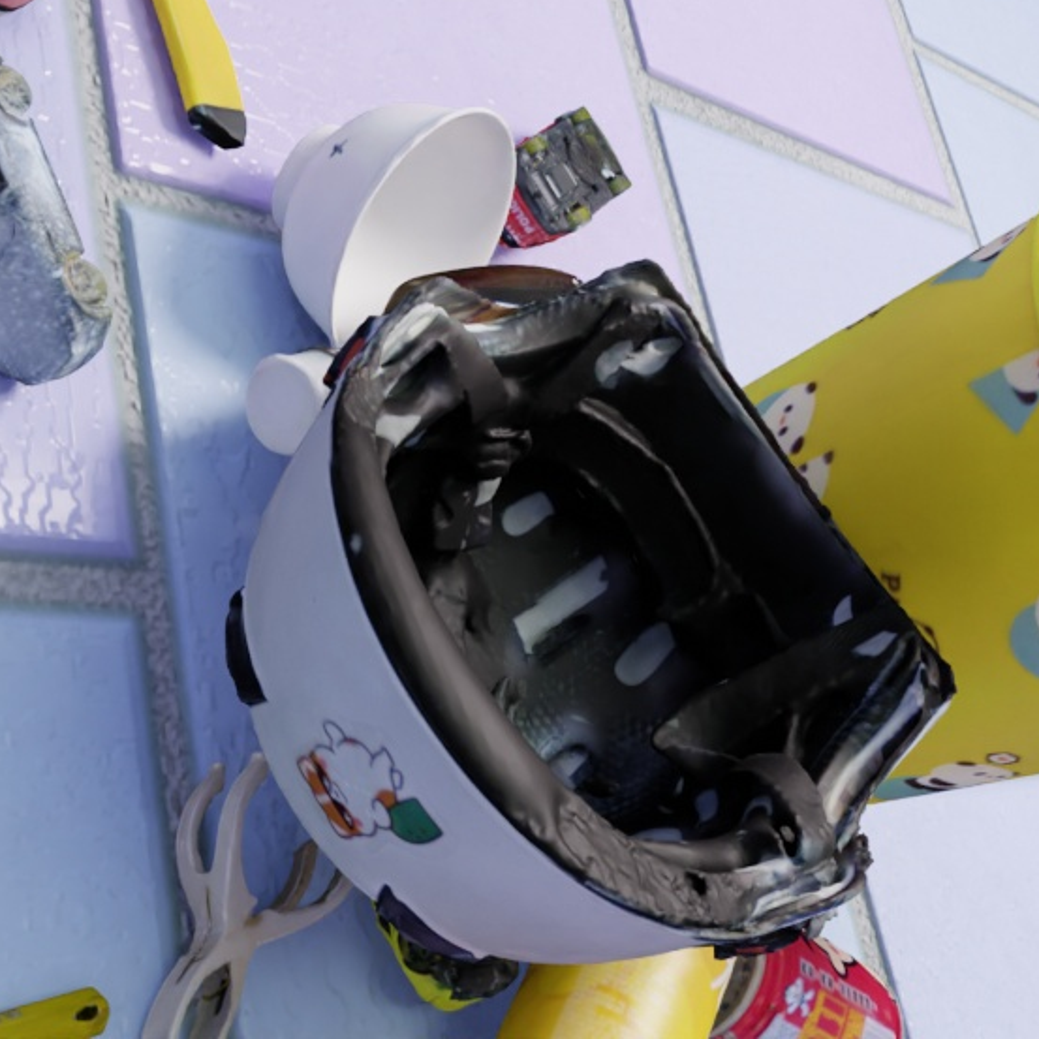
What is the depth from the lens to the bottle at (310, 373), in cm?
68.3
